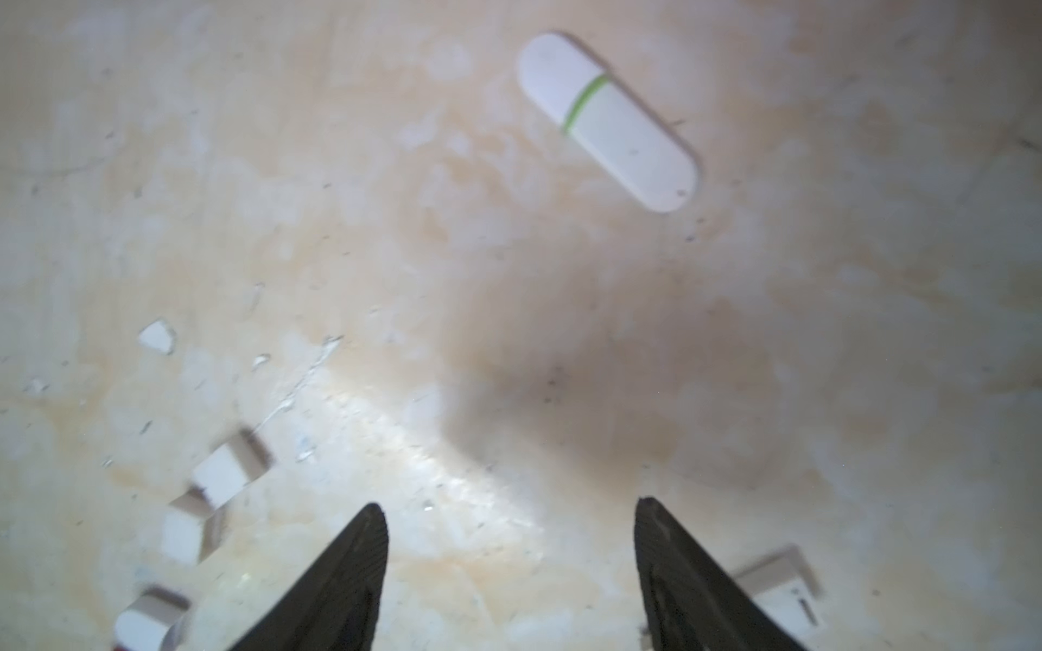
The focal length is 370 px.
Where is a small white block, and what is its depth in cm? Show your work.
Position in the image: (233, 466)
Edges: (213, 453), (241, 490)
Apparent span = √((241 − 213)² + (490 − 453)²) = 46 px
Physical span ≈ 1.5 cm
Depth = focal length × physical span ÷ apparent span = 370 × 1.5 ÷ 46 = 12.1 cm
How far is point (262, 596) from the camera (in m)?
0.14
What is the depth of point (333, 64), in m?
0.12
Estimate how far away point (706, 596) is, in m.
0.06
